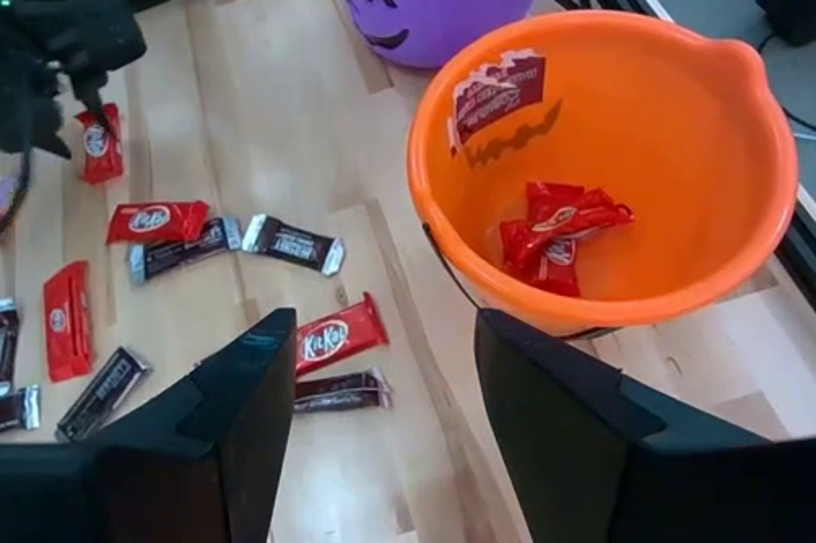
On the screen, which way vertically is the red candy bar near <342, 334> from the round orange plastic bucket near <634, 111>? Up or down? down
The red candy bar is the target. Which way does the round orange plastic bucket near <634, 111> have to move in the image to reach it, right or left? left
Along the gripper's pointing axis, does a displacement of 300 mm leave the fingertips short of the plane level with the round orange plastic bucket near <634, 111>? no
